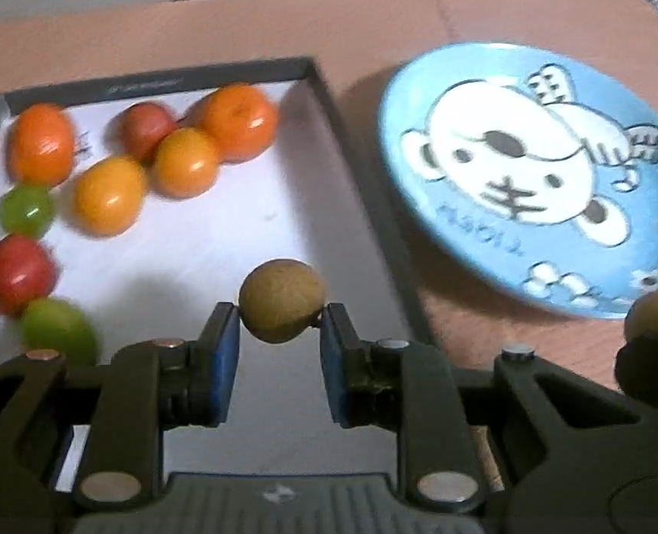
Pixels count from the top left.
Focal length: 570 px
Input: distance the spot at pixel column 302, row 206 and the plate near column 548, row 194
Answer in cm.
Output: 14.1 centimetres
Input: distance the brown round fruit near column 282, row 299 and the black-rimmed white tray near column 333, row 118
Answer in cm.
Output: 14.4 centimetres
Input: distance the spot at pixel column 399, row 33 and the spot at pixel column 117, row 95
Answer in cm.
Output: 21.9 centimetres
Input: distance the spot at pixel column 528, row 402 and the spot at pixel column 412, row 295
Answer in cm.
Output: 13.0 centimetres
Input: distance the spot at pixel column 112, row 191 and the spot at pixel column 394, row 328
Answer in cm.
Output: 13.5 centimetres
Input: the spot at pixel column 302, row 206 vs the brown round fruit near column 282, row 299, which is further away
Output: the spot at pixel column 302, row 206
